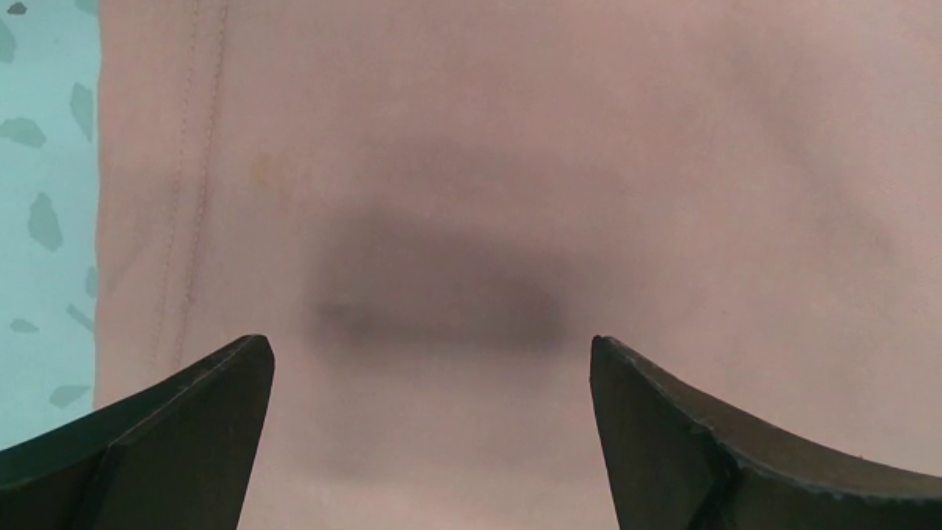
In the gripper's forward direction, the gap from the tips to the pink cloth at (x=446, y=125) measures 5 centimeters.
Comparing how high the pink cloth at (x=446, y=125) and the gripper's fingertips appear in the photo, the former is higher.
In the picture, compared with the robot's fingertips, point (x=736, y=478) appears lower.
